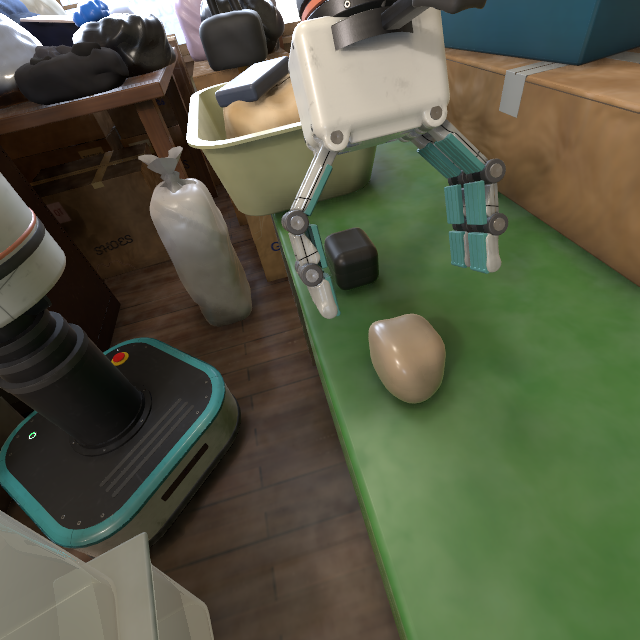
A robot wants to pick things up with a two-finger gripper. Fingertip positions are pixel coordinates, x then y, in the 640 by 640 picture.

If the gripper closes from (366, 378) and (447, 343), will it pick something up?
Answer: Yes

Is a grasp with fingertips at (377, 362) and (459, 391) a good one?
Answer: No

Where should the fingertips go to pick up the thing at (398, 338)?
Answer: [[355, 356], [457, 363]]

